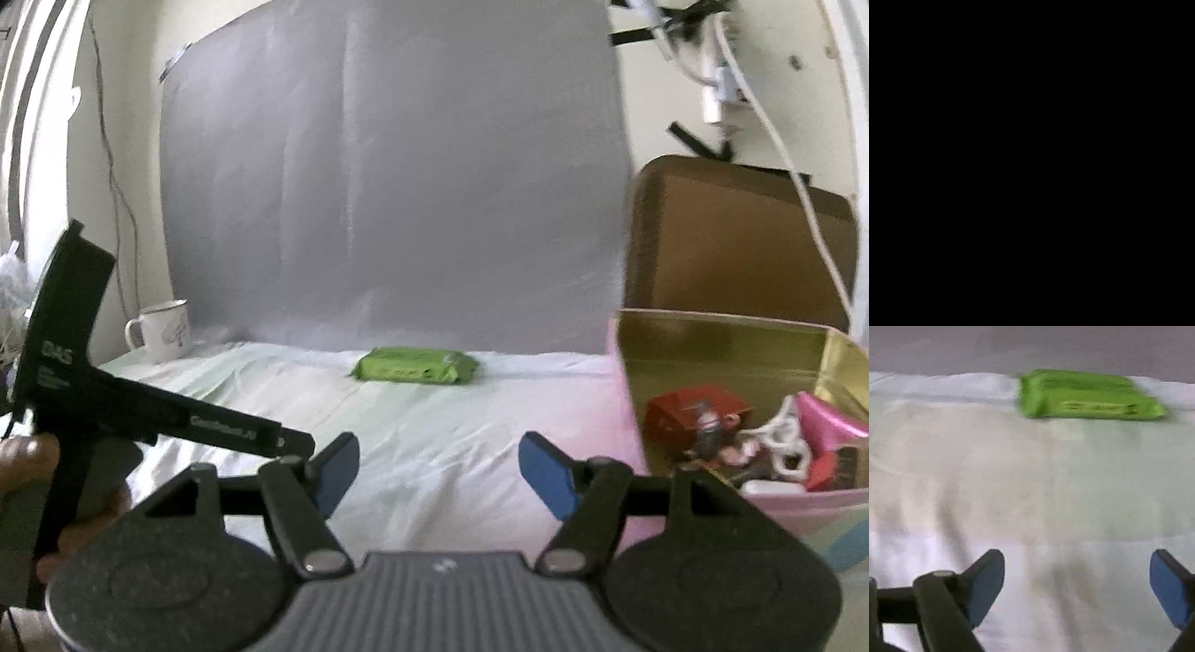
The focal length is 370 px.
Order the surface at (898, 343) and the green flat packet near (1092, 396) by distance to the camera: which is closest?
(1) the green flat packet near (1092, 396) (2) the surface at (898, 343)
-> (1) the green flat packet near (1092, 396)
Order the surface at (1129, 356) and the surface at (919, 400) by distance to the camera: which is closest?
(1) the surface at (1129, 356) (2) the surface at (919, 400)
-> (2) the surface at (919, 400)
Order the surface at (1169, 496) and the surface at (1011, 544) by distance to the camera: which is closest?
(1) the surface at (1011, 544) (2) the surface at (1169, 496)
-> (1) the surface at (1011, 544)
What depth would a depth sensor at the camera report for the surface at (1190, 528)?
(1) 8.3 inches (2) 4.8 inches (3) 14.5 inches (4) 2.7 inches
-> (1) 8.3 inches
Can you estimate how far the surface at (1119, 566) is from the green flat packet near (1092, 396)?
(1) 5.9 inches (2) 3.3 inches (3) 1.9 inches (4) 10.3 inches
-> (1) 5.9 inches
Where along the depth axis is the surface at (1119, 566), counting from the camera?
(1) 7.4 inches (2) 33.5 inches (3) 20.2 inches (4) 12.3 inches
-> (1) 7.4 inches
